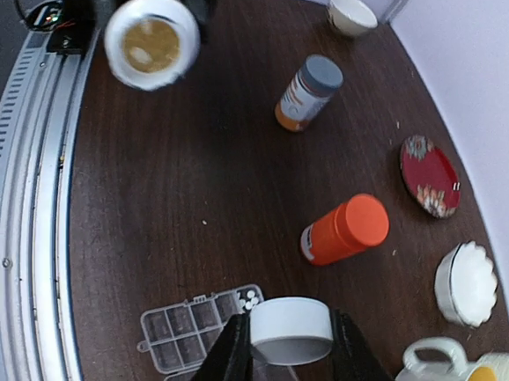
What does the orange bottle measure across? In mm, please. 49
